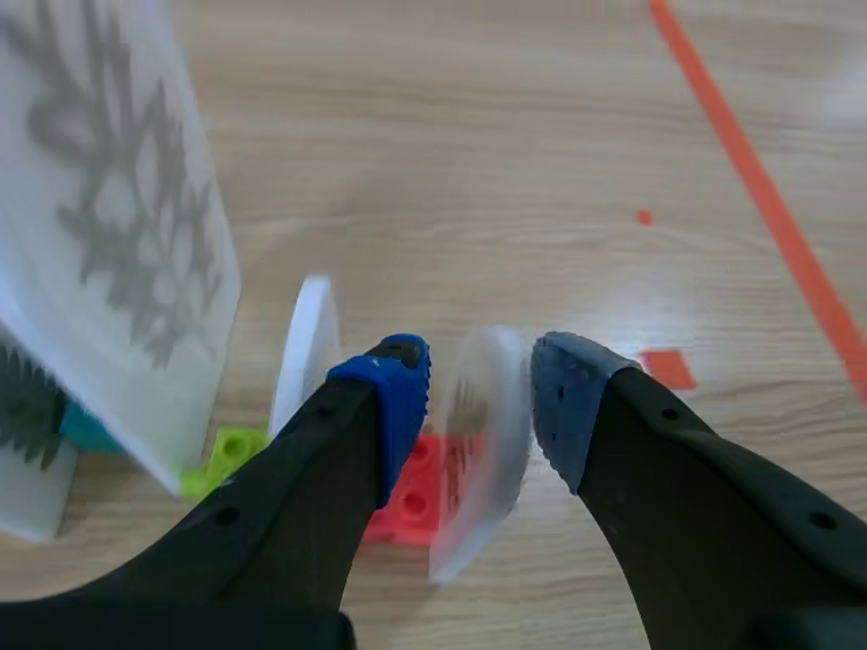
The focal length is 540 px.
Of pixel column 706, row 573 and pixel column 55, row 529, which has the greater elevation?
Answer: Pixel column 706, row 573
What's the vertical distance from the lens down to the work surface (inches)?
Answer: Approx. 7.3 in
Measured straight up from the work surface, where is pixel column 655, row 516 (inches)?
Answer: Approx. 3.7 in
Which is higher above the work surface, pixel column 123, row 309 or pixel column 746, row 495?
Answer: Pixel column 746, row 495
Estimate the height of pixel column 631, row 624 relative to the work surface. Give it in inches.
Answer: Approx. 0.0 in
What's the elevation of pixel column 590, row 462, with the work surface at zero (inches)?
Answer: Approx. 3.0 in
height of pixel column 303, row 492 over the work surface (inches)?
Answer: Approx. 3.9 in
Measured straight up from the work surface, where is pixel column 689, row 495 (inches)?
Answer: Approx. 4.1 in
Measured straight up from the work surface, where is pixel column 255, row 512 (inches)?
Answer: Approx. 4.2 in
